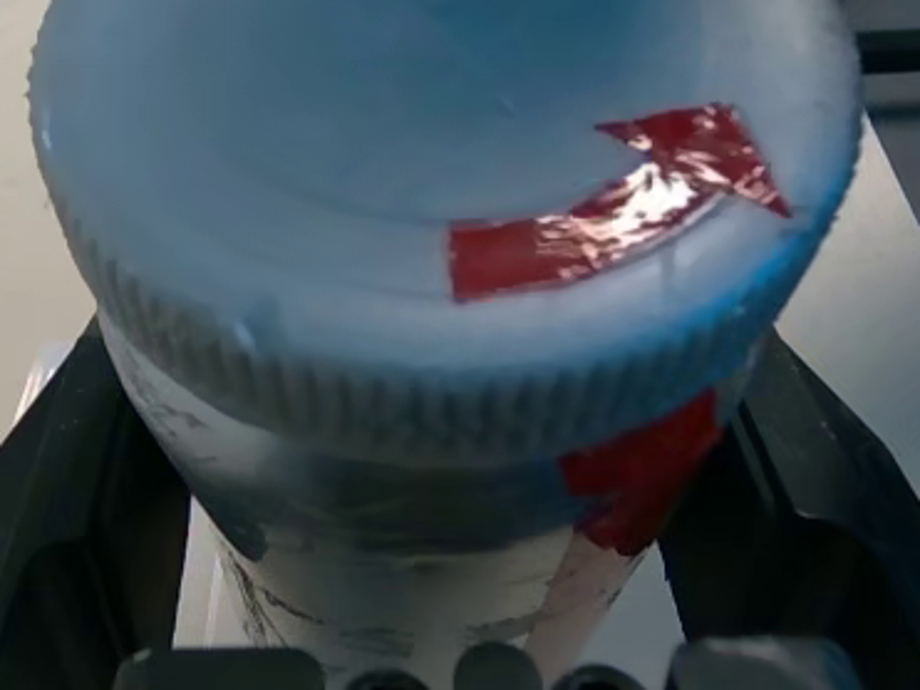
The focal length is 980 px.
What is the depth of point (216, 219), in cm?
6.1
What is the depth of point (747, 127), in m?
0.064
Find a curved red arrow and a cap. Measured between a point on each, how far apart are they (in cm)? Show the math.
Curved red arrow: at (700, 157), depth ~ 6.2 cm
Cap: at (447, 115), depth ~ 6.5 cm
Difference across the image ~ 1.6 cm
Depth difference = 6.5 - 6.2 = 0.3 cm
Straight-line distance = sqrt(difference across the image**2 + depth difference**2) = sqrt(1.6**2 + 0.3**2) = 1.6 cm
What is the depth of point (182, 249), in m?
0.061
